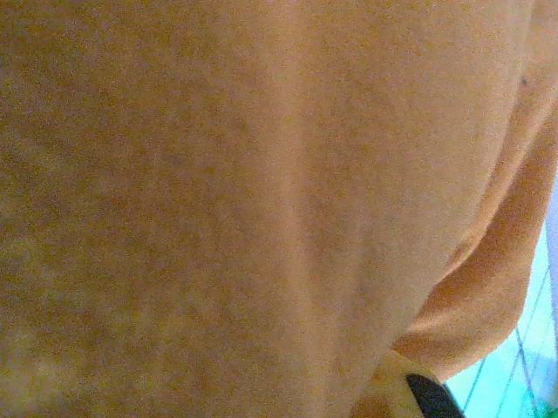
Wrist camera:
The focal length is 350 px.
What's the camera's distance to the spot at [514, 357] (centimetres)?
That's 31.4 cm.
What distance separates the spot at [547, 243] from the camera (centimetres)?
About 33.4 cm.
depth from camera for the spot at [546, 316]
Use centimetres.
Roughly 38.9 cm.
